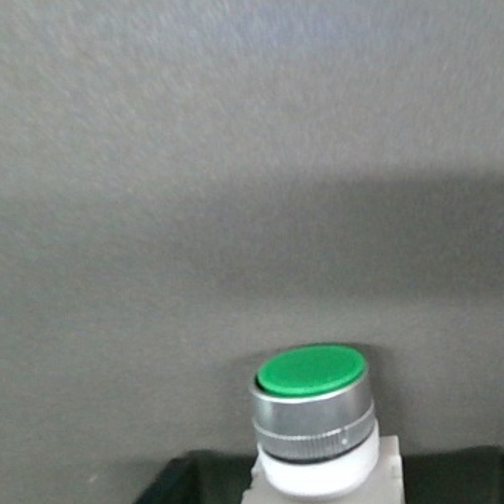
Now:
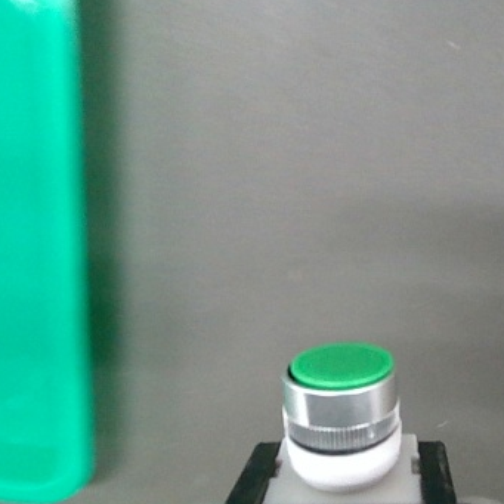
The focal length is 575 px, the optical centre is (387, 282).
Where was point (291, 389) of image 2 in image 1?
moved
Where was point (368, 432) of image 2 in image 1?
moved
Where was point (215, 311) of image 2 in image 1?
out of view
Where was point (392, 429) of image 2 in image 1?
moved
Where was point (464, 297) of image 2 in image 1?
[191, 449]
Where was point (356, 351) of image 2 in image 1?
moved
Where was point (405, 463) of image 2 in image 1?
moved
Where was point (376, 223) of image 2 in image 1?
out of view
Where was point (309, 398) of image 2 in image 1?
moved
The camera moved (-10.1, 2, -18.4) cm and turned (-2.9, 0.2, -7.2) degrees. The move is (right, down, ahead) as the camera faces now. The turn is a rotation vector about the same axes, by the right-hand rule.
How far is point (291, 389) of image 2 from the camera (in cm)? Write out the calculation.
Same point in image 1: it moved, so can't triangulate
Estimated depth ~ 13.1 cm
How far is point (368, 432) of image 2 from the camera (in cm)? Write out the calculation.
Same point in image 1: it moved, so can't triangulate
Estimated depth ~ 13.0 cm
